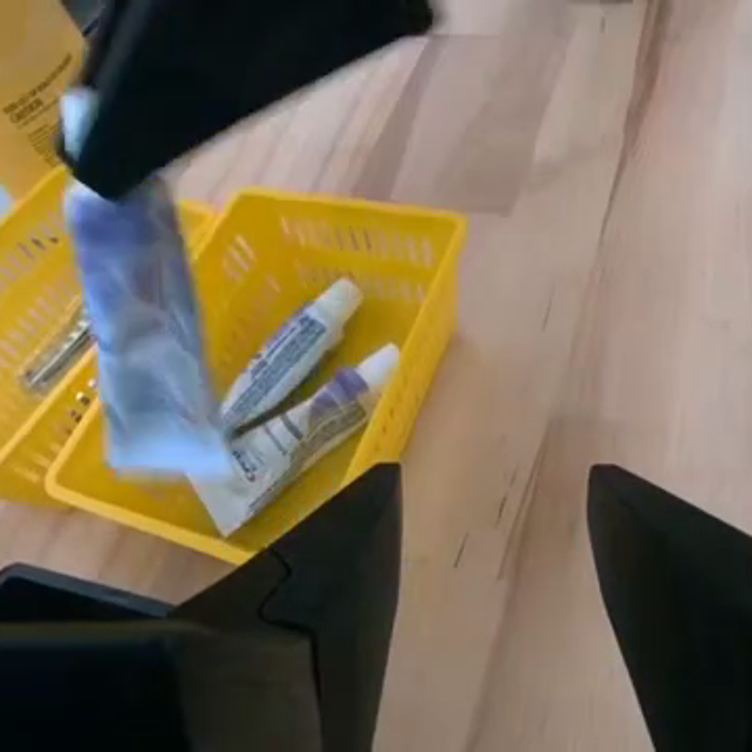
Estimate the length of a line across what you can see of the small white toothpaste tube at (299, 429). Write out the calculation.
True span: about 2.4 cm
Edge pixels: (285, 412), (322, 457)
Span in the image = sqrt((322 - 285)^2 + (457 - 412)^2) = 58 px
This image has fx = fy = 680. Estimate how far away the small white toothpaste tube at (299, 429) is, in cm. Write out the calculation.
Distance from the camera = focal length * true span / span in the image = 680 * 2.4 / 58 = 28.1 cm
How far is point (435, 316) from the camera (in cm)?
26.2
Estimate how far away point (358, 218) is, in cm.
28.4
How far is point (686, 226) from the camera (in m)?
0.315
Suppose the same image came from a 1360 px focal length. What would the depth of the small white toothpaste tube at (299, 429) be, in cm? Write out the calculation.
Distance from the camera = focal length * true span / span in the image = 1360 * 2.4 / 58 = 56.3 cm
